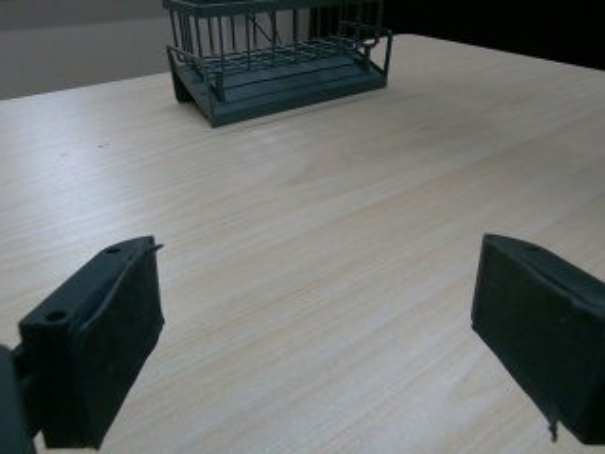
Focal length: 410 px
What's the depth to the basket at pixel (282, 57)? Report lengths in cm. Spell it out. fifty-one centimetres
Let me check the distance from pixel (539, 104) to the basket at pixel (282, 57). Report lengths in cm. Spell it out. thirty centimetres
For this photo, is pixel (373, 424) or pixel (8, 339) closer to the camera? pixel (373, 424)
